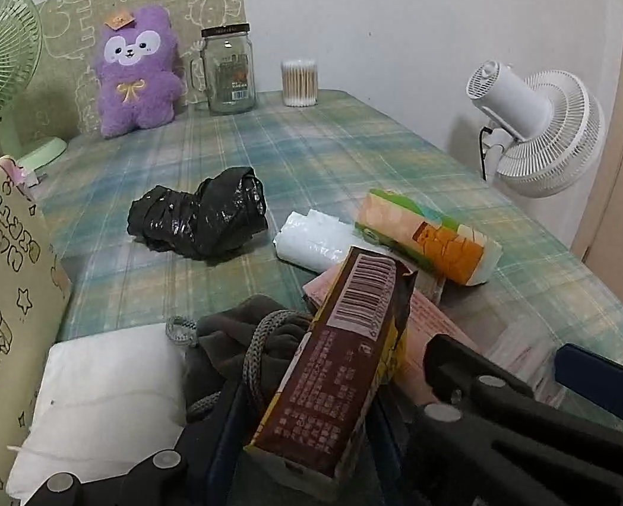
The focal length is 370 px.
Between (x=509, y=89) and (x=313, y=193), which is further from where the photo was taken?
(x=509, y=89)

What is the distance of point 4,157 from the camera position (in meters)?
0.14

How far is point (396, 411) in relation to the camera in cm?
8.6

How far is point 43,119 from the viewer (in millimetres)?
510

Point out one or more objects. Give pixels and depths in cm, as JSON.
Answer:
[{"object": "brown tissue pack", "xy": [329, 375], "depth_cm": 8.7}, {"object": "white folded cloth", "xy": [103, 399], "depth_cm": 10.5}, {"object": "grey drawstring pouch", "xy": [234, 351], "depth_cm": 12.1}, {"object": "plaid tablecloth", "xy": [299, 155], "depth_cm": 35.4}]

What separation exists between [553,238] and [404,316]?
20.5 centimetres

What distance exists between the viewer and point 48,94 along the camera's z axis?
49.1cm

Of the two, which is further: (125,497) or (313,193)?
(313,193)

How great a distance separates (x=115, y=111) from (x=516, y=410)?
58.1cm

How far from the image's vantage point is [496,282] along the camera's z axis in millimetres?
196

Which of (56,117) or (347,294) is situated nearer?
(347,294)

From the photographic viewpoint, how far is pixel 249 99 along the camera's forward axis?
512 millimetres

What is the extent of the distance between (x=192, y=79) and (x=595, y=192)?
1.18m

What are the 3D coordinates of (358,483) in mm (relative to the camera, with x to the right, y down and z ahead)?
(17, 80, 110)

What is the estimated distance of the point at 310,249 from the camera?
19.9cm

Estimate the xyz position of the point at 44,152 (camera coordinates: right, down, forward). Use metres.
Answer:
(-0.416, -0.174, 0.451)

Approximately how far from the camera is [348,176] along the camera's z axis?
1.018ft

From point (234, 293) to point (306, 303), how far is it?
4.1cm
